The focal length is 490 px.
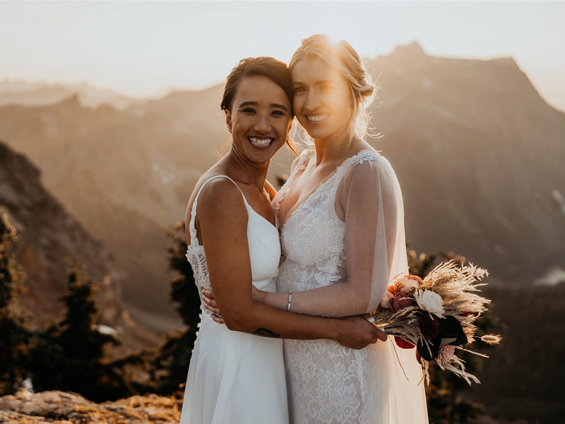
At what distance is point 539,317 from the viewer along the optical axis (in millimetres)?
51184

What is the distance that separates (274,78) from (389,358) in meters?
1.94

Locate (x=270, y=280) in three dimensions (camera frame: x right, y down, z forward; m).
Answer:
(-0.08, 0.45, 3.20)

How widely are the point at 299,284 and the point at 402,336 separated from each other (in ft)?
2.33

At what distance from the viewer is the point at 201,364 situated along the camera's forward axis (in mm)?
3243

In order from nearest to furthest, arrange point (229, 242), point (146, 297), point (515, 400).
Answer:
point (229, 242)
point (515, 400)
point (146, 297)

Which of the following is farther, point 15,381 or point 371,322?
point 15,381

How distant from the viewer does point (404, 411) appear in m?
3.18

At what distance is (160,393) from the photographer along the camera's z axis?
11001 millimetres

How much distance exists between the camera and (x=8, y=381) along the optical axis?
11.4 meters

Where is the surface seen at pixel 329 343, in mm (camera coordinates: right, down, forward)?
(294, 817, 3044)

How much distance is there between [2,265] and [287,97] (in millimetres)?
11077

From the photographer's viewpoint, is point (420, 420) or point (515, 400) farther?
point (515, 400)

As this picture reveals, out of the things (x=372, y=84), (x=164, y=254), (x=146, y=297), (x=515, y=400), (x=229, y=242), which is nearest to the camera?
(x=229, y=242)

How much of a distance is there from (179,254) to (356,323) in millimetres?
9903

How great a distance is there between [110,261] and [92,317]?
35.1 metres

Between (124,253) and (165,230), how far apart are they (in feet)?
195

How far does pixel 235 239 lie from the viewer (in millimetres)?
2755

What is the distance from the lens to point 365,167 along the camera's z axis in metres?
2.91

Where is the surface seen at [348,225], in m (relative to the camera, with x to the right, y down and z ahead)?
(0.39, 0.08, 2.90)

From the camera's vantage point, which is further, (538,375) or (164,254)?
(164,254)

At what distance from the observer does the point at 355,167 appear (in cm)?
294

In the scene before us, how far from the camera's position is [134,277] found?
2401 inches
